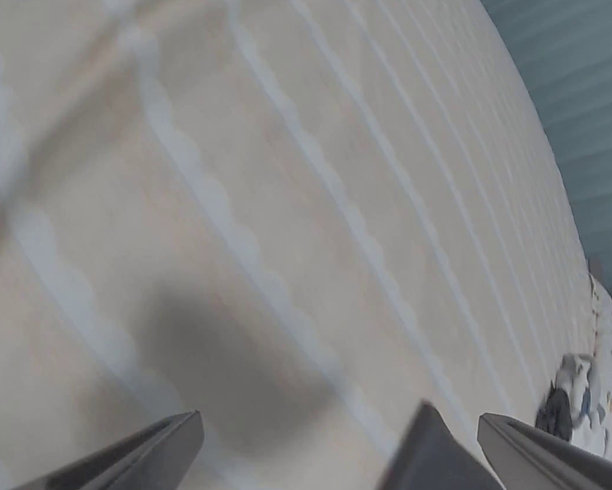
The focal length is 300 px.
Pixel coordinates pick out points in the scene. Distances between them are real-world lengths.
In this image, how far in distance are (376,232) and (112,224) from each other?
0.537 feet

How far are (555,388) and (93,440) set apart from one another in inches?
26.84

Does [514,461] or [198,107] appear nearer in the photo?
[514,461]

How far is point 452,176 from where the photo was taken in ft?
0.99

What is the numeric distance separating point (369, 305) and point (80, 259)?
0.539ft

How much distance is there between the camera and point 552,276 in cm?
51.8

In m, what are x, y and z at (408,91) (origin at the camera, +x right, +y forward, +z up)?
(0.102, 0.286, 0.160)

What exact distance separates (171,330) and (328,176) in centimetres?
13.3

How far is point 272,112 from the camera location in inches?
7.19

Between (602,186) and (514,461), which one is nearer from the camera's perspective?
(514,461)

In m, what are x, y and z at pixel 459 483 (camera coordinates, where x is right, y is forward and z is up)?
(0.128, 0.191, -0.203)

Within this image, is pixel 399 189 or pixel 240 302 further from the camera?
pixel 399 189

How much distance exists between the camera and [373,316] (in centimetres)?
19.7

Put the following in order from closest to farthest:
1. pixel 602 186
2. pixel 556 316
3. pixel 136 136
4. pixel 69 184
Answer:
pixel 69 184, pixel 136 136, pixel 556 316, pixel 602 186

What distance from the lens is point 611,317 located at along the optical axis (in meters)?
0.80

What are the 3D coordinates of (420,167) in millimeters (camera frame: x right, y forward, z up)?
(105, 267, 74)

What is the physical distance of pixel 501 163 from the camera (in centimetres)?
42.1

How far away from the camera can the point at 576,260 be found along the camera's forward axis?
77.9 cm

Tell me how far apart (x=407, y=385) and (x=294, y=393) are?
0.327 ft

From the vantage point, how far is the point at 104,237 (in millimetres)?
117

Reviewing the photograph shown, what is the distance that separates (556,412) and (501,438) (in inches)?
19.66

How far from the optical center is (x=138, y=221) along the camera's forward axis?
0.13 meters

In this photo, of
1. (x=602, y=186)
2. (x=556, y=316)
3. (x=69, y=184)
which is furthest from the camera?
(x=602, y=186)
